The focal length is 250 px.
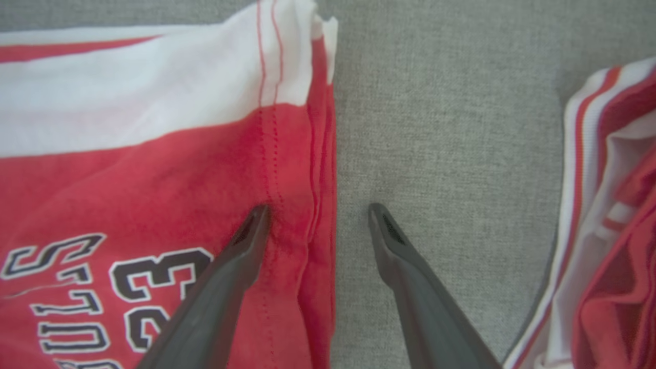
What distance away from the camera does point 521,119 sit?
9.1cm

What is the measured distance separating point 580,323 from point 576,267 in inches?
0.79

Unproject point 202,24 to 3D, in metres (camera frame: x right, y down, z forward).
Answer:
(-0.046, -0.065, 0.089)

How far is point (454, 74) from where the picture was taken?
0.292 ft

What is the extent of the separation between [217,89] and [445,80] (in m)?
0.08

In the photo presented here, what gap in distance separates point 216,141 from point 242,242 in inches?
1.48

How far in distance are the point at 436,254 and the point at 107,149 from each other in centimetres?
13.5

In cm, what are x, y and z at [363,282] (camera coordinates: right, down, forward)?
(1.4, 3.3, 10.3)

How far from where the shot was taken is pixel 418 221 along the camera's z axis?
98 millimetres

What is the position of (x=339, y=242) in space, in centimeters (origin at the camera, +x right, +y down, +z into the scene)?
(0.4, 1.6, 10.0)

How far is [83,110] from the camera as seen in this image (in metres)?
0.09

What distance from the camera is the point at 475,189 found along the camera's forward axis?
95 millimetres

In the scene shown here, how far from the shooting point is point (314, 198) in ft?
0.32

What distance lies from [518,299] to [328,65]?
12.1cm

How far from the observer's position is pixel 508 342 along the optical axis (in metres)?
0.10

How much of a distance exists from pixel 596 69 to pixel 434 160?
0.07m

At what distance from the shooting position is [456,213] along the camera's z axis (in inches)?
3.81

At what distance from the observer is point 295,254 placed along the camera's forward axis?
0.323 feet
